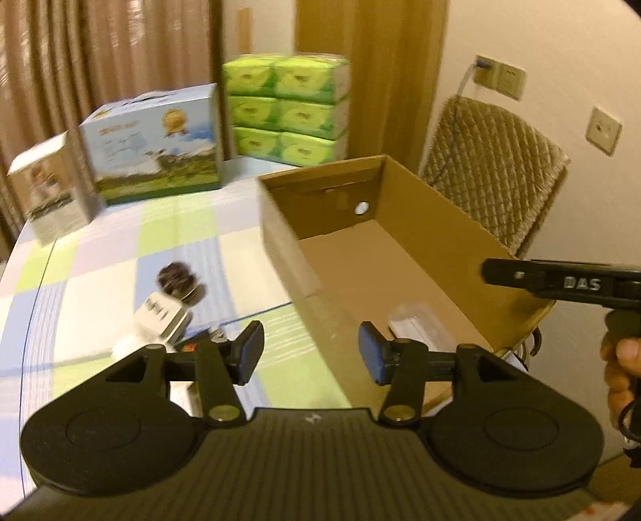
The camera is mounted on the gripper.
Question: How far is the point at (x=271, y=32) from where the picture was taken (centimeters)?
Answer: approx. 64 centimeters

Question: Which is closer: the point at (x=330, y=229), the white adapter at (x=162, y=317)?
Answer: the white adapter at (x=162, y=317)

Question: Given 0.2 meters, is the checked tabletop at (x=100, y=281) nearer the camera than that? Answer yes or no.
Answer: no

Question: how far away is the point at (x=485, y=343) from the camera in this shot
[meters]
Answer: approx. 0.34 meters

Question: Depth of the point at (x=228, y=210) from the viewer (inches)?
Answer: approx. 21 inches

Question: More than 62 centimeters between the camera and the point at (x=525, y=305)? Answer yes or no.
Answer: no

